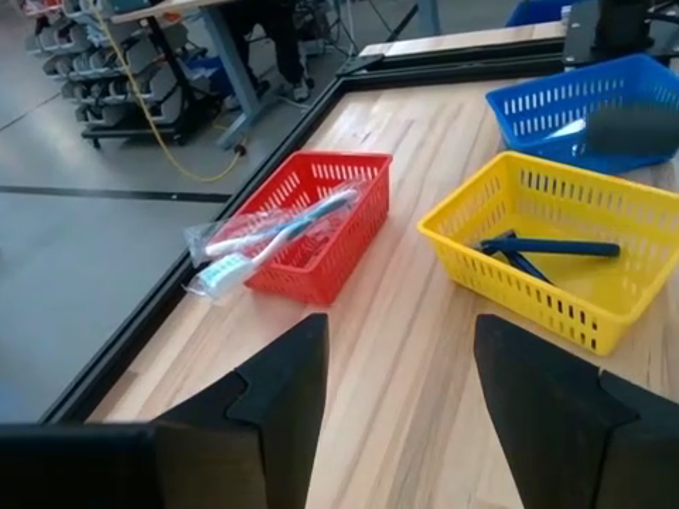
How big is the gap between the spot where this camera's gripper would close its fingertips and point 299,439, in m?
0.039

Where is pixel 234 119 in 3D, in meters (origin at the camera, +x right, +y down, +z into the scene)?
(-0.679, -0.875, 3.009)

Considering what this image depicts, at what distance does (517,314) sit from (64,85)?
142.33 inches

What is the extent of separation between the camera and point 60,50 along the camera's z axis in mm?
2842

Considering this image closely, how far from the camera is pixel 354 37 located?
3.085 m

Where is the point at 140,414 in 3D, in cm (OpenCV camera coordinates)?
(-14.8, 12.0, 34.6)

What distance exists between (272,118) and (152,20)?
83.1 centimetres

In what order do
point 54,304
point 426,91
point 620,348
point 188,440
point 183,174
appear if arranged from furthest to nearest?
1. point 183,174
2. point 54,304
3. point 426,91
4. point 620,348
5. point 188,440

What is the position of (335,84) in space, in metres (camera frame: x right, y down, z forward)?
(-0.005, -0.252, 0.679)

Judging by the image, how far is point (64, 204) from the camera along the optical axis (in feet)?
9.025

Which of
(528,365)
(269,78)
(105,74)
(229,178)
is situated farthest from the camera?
(269,78)

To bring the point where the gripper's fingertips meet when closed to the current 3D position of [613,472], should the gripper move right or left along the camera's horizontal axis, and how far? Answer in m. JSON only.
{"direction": "right", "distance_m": 0.019}

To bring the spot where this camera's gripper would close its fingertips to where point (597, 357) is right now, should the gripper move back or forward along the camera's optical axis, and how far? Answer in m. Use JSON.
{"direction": "forward", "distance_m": 0.166}

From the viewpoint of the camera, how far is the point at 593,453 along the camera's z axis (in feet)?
0.194

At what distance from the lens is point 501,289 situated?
0.990 feet

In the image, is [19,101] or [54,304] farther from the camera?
[19,101]

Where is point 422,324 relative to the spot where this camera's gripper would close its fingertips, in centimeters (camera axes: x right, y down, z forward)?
(4.5, 3.1, 22.5)

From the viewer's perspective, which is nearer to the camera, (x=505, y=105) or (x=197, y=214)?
(x=505, y=105)

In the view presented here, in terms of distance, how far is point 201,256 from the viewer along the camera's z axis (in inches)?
14.02

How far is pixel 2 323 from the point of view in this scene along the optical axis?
202.2 centimetres

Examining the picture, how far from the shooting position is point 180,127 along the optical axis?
9.546 feet

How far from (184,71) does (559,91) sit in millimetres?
2938

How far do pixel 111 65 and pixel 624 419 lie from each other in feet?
10.599

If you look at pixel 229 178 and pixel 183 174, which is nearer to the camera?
pixel 229 178

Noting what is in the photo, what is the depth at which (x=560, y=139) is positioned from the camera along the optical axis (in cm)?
36.3

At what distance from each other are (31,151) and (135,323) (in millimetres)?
3918

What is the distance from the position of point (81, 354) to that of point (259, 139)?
149.8 centimetres
